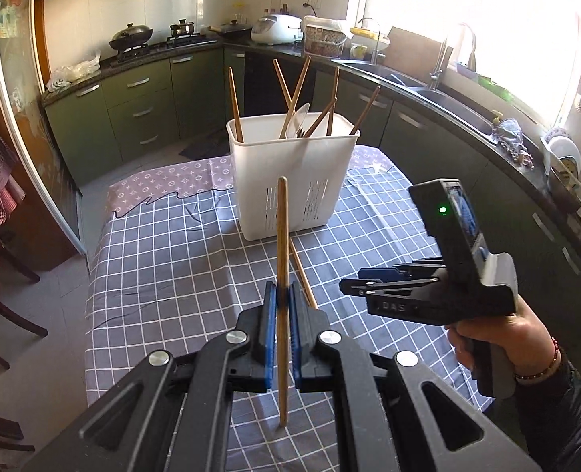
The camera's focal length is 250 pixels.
the depth at point (401,234)? In cm, please. Number only.

38.1

the depth at point (334,351)? In cm, please. Number only.

7.4

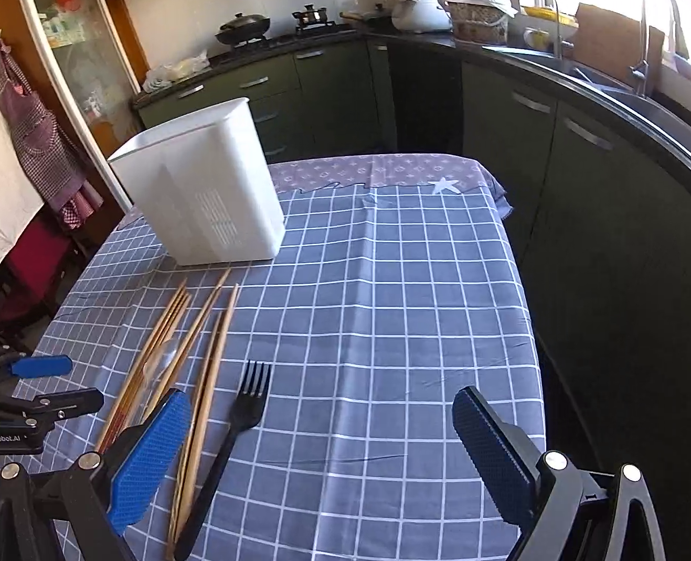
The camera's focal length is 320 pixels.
the depth at point (409,163)? In cm, please. Number only.

42.1

the depth at point (236,358)? In cm, please. Number only.

25.4

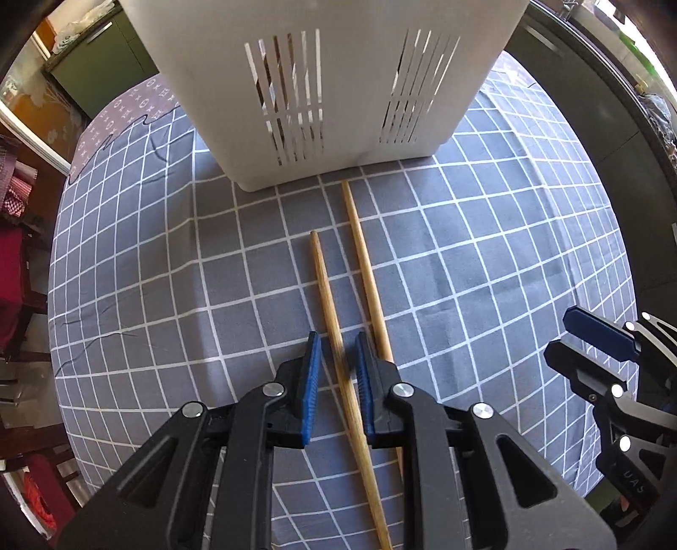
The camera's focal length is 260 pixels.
the depth at point (291,467)? In cm, please. Number only.

11.5

the depth at point (348,234)? In cm, please. Number only.

14.0

